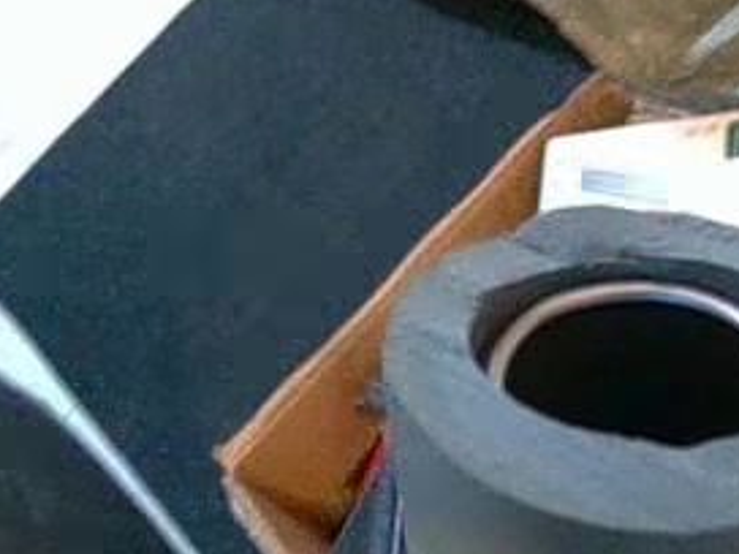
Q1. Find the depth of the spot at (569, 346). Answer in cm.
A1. It's roughly 6.7 cm from the lens.

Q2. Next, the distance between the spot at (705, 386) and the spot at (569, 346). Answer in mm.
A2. Around 10 mm.

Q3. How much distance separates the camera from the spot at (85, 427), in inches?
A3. Depth: 50.6 in.

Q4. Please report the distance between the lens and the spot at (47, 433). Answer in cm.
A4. 118.8 cm, roughly.

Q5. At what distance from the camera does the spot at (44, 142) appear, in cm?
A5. Around 165.6 cm.

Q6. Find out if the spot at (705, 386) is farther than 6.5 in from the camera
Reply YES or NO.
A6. NO

